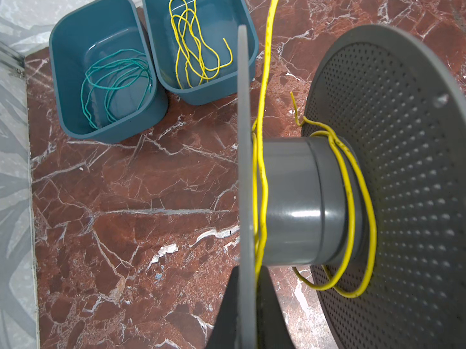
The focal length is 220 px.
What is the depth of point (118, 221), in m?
0.355
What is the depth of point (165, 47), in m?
0.392
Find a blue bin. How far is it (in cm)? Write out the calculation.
Position in the image: (101, 29)
Opposite edges: (77, 9), (123, 139)
Size in pixels = √((123 - 77)² + (139 - 9)²) = 138 px
Real size ≈ 24.8 cm
Distance = focal length · real size / size in pixels = 220 · 24.8 / 138 = 39.5 cm
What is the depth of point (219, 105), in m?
0.385
